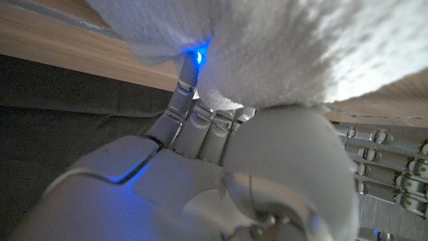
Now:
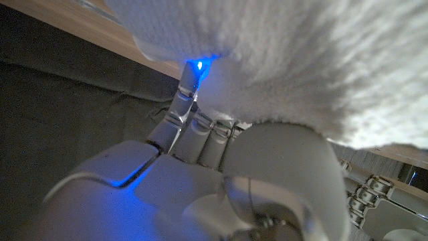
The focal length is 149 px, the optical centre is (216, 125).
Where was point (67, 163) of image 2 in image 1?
[58, 157]
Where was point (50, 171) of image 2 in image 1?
[42, 168]
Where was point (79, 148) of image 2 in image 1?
[67, 140]
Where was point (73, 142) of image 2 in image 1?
[58, 134]
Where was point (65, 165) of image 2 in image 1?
[57, 160]
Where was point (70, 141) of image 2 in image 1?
[55, 134]
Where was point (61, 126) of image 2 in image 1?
[40, 119]
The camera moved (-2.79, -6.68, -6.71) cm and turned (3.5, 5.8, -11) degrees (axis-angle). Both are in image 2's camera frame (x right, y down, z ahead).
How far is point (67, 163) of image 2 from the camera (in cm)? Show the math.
Same point in image 1: (58, 157)
Lens distortion: small
With the camera's turn undone = (58, 157) rotated by (-3.5, -5.8, 11) degrees = (15, 135)
Disparity in x = 15 - 67 = -52 px
Pixels from centre = 15 - 216 = -201 px
Depth = (focal length * move right - pixels from centre * move ahead) / disparity = (149 * (-2.79) - (-201) * (-6.71)) / (-52) = (-415.71 - 1348.71) / (-52) = -1764.42 / (-52) = 33.9 cm
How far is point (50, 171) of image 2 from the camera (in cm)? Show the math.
Same point in image 1: (42, 168)
Lens distortion: small
With the camera's turn undone = (42, 168) rotated by (-3.5, -5.8, 11) degrees = (-9, 144)
Disparity in x = -9 - 50 = -59 px
Pixels from centre = -9 - 216 = -225 px
Depth = (focal length * move right - pixels from centre * move ahead) / disparity = (149 * (-2.79) - (-225) * (-6.71)) / (-59) = (-415.71 - 1509.75) / (-59) = -1925.46 / (-59) = 32.6 cm
